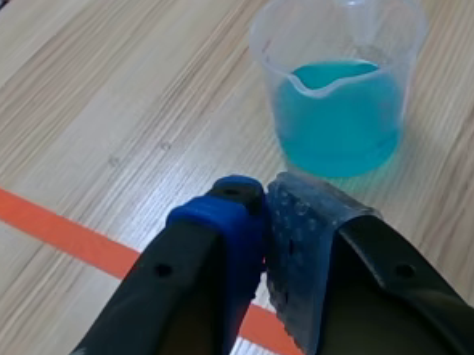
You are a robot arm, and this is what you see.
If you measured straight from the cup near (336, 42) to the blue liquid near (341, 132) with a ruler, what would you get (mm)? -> Going straight from the cup near (336, 42) to the blue liquid near (341, 132) covers 80 millimeters.
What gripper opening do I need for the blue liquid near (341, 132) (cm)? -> The true width of the blue liquid near (341, 132) is 6.9 centimeters.
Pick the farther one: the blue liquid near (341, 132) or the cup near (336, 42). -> Between the blue liquid near (341, 132) and the cup near (336, 42), the one lying at greater depth is the cup.
